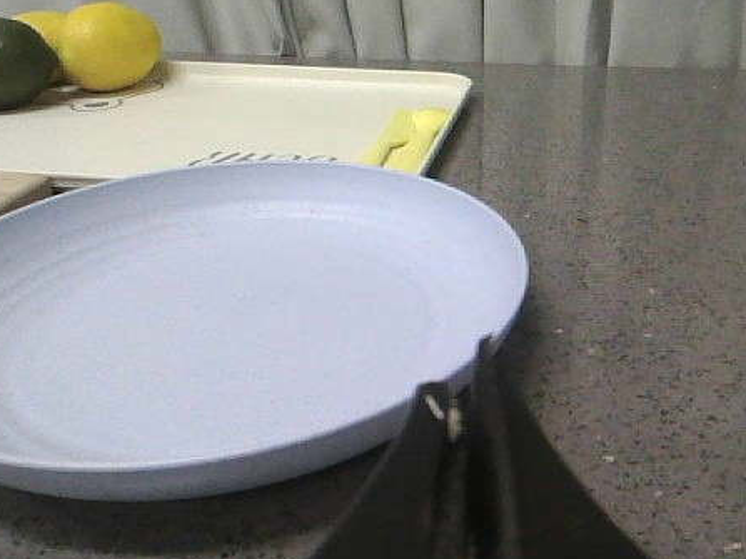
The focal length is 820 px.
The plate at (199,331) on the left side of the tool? Yes.
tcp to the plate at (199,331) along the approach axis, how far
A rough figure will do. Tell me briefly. Approx. 18 cm.
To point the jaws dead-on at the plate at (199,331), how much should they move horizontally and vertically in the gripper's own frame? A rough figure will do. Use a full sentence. It's 10 cm left and 8 cm down in the gripper's frame.
